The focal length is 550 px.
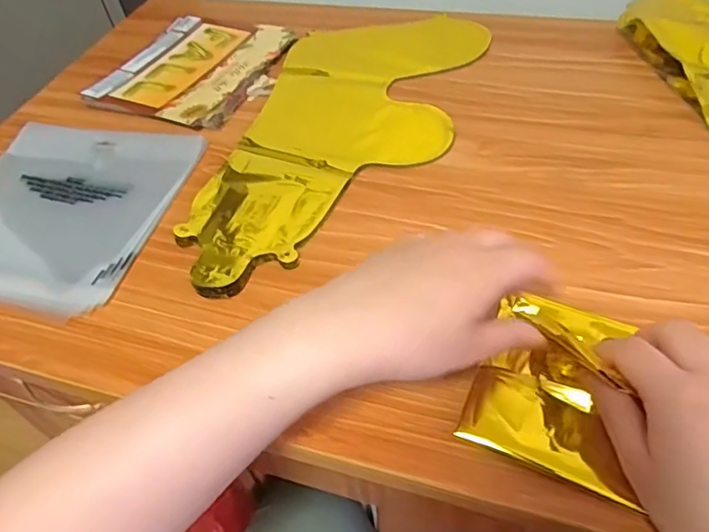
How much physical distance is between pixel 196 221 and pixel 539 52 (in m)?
0.405

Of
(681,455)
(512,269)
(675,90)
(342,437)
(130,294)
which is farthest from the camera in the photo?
(675,90)

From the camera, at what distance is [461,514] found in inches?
21.71

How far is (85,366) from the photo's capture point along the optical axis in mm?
371

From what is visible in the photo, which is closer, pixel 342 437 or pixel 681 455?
pixel 681 455

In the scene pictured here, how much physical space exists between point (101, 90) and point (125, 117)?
6.5 centimetres

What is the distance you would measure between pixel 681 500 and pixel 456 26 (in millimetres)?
524

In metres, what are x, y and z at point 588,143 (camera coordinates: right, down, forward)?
(0.207, -0.108, 0.482)

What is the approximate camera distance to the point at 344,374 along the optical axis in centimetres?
26.3

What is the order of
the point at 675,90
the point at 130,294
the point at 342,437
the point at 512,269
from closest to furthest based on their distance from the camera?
the point at 512,269, the point at 342,437, the point at 130,294, the point at 675,90

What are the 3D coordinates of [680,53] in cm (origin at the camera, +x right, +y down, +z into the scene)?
(31.5, -20.4, 52.4)

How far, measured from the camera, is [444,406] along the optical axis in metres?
0.329

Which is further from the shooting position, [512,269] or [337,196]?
[337,196]

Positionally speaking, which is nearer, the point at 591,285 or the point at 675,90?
the point at 591,285

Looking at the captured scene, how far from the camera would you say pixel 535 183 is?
456 mm

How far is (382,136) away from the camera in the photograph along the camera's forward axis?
1.650 ft

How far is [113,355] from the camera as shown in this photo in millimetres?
375

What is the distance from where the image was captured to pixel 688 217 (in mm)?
412

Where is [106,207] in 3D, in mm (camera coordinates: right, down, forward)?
(-216, -51, 478)

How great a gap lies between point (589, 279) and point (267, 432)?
0.250 meters

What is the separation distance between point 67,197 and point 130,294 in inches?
5.27

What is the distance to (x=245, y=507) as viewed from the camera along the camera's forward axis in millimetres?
552

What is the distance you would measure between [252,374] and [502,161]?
1.020 ft
